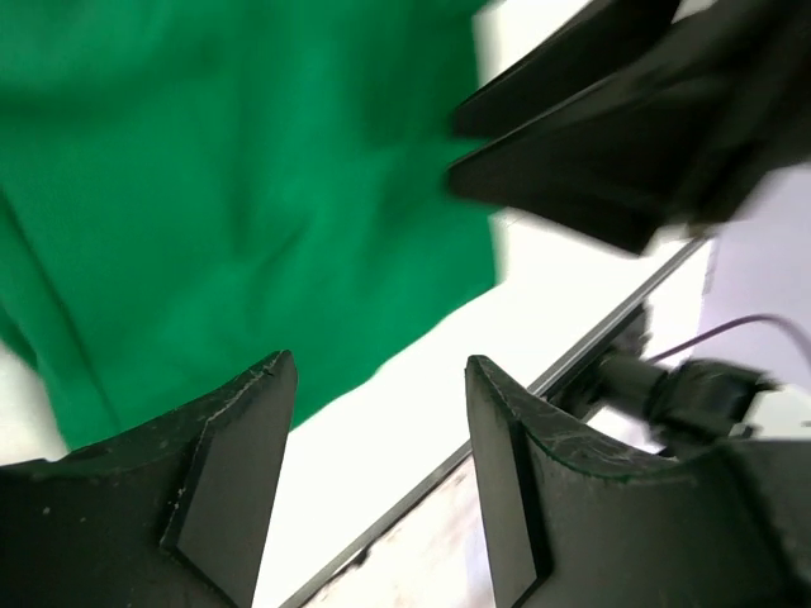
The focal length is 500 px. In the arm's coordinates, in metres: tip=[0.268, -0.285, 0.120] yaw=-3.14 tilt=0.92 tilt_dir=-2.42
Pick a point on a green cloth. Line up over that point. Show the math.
Green cloth: pixel (223, 199)
Going straight down, the gripper lands at: (253, 306)
Error right in the picture ~ -0.006 m
Error up in the picture ~ 0.043 m
Picture right, in the arm's axes = (cos(yaw), sin(yaw)) = (cos(-3.14), sin(-3.14)) = (-1.000, -0.002)
Picture up, in the arm's axes = (-sin(yaw), cos(yaw)) = (0.002, -1.000)
Move = error right * picture right + error up * picture up = -0.006 * (-1.000, -0.002) + 0.043 * (0.002, -1.000) = (0.006, -0.043) m
New position = tip + move = (0.268, -0.285) + (0.006, -0.043) = (0.274, -0.328) m
Length of the move = sqrt(0.006**2 + (-0.043)**2) = 0.043 m
Already lined up (within 0.02 m)? 0.043 >= 0.02, so no
